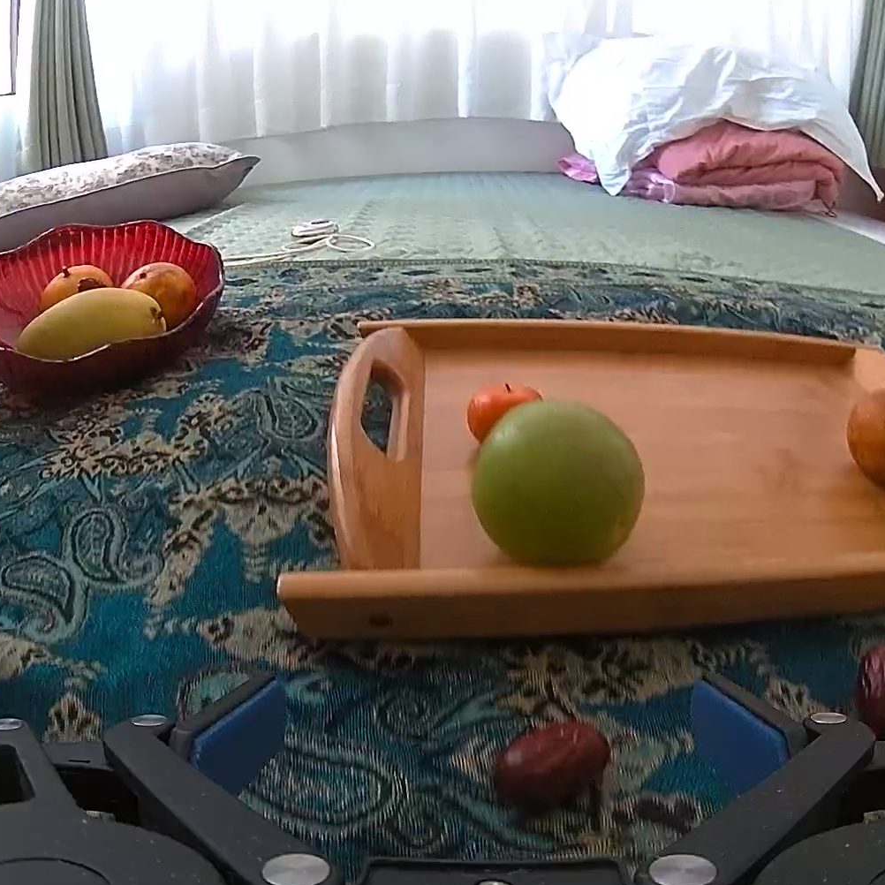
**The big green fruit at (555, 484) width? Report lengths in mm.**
57 millimetres

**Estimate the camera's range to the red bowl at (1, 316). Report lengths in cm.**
37.4 centimetres

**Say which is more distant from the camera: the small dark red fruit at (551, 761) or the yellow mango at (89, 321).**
the yellow mango

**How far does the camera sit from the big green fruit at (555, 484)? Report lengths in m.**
0.203 metres

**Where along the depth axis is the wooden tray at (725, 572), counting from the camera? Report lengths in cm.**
20.8 centimetres

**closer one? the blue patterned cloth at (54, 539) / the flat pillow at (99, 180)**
the blue patterned cloth

